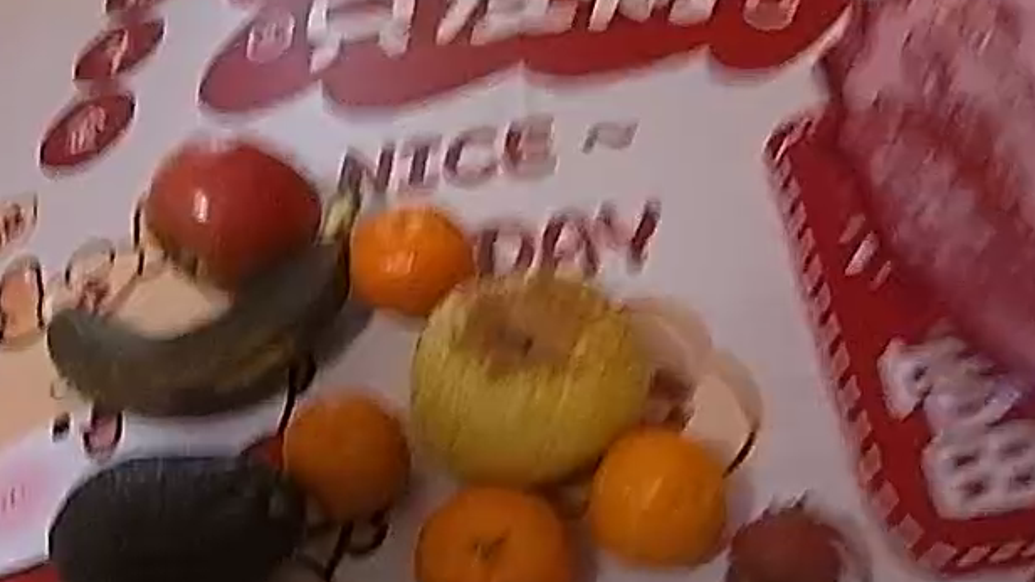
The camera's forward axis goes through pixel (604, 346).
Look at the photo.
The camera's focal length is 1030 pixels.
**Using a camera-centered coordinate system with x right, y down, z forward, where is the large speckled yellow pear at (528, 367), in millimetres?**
(-23, -2, 282)

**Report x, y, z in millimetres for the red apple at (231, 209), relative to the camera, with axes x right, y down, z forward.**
(-134, -59, 341)

